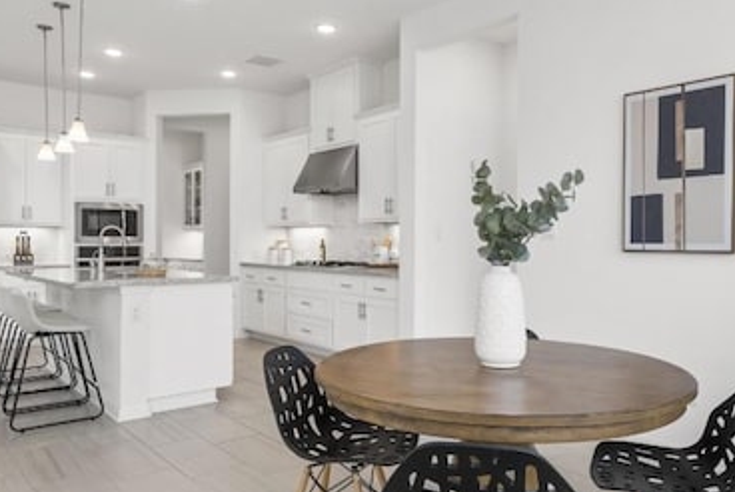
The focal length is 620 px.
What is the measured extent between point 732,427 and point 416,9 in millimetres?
3837

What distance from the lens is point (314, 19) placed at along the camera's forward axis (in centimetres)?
504

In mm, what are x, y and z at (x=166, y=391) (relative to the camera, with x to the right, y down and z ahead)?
(-1325, 959, 4173)

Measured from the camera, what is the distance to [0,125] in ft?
22.0

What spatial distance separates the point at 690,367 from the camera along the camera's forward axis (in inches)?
124

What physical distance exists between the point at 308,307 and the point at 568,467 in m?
3.43

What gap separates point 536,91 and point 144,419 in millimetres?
3262

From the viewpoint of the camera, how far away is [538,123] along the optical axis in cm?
393

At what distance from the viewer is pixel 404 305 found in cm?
495

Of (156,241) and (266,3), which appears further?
(156,241)

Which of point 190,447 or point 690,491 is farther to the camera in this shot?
point 190,447

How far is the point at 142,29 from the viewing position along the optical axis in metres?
5.31

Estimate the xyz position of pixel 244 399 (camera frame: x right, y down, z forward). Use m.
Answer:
(-0.88, 1.10, 4.53)

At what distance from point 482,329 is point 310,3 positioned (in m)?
3.51

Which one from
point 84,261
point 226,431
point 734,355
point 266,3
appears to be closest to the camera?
point 734,355

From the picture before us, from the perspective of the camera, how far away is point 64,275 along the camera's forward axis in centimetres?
491

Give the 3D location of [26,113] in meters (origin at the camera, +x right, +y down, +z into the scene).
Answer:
(-3.88, -1.52, 7.24)

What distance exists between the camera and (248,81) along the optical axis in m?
7.06

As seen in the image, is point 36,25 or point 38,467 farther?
point 36,25

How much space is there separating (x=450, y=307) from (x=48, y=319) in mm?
2948

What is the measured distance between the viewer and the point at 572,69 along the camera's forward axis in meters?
3.72

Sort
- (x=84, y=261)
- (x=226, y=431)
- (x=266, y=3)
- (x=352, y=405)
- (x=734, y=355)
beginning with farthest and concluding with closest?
(x=84, y=261)
(x=266, y=3)
(x=226, y=431)
(x=734, y=355)
(x=352, y=405)

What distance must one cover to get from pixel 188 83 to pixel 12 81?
6.29ft
